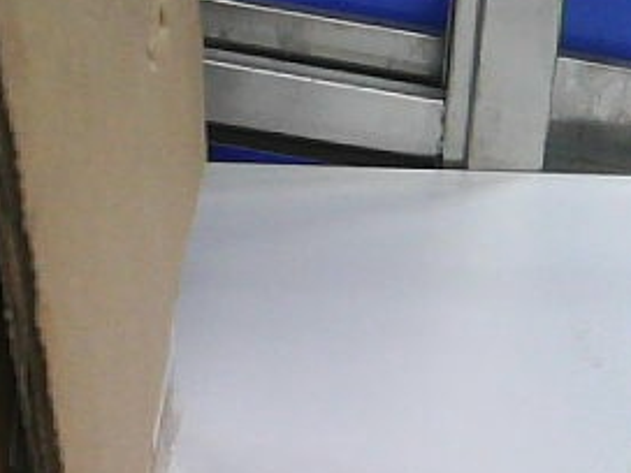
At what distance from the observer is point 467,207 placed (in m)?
0.69

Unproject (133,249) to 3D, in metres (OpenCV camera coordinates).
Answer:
(-0.038, 0.003, 0.236)

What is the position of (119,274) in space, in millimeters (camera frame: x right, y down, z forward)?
(-38, 7, 219)

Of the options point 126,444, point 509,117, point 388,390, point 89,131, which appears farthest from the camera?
point 509,117

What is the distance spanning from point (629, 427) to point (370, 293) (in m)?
0.15

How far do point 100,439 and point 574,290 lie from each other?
17.22 inches

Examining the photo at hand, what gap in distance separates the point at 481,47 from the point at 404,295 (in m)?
0.21

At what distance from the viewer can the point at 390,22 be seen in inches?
29.81

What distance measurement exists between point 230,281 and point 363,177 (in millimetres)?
168

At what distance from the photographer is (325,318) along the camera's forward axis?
1.845ft

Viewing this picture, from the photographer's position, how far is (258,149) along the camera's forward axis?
751mm

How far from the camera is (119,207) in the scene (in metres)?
0.22

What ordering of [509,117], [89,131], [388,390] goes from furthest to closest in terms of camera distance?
[509,117] > [388,390] > [89,131]

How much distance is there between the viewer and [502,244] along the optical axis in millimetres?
650

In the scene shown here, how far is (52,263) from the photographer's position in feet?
0.53

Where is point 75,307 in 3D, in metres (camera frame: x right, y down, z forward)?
(-0.037, 0.011, 0.177)

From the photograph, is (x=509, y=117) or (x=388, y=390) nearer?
(x=388, y=390)

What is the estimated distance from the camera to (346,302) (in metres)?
0.58

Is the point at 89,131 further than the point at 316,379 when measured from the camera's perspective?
No

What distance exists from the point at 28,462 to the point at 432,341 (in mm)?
392

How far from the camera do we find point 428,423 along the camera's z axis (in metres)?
0.49

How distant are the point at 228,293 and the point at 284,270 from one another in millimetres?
40
